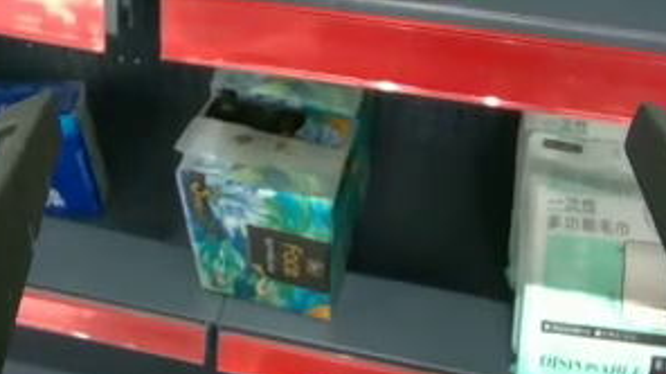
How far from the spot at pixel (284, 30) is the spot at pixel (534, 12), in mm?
133 mm.

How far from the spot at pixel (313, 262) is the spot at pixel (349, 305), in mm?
104 mm.

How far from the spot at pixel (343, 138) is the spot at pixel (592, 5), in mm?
249 mm.

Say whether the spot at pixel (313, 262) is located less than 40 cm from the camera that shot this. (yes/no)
No.

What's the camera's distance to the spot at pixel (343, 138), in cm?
60.5 cm.

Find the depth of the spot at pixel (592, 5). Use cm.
40.2 cm.

